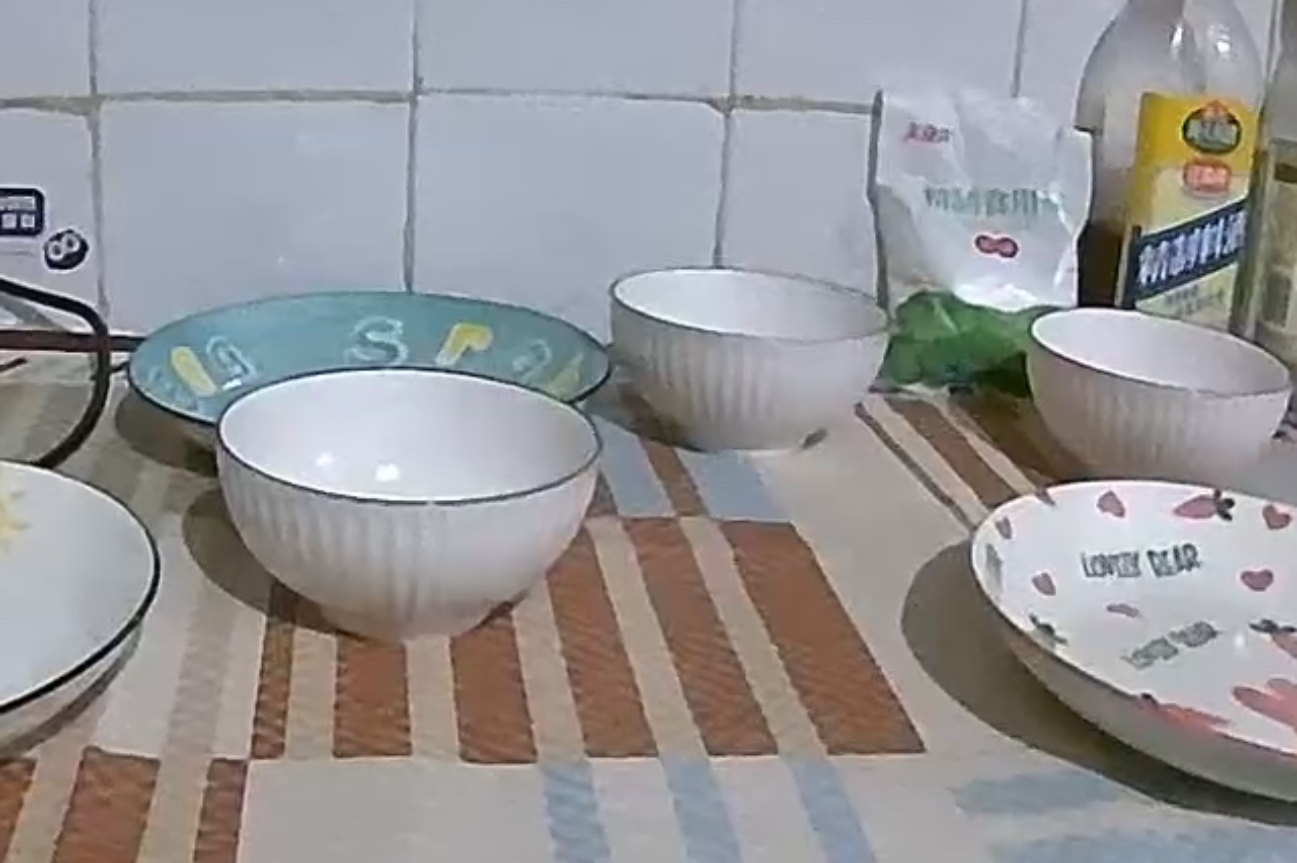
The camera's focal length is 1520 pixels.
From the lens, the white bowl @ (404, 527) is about 0.415 m away.
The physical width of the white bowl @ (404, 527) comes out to 0.104 m.
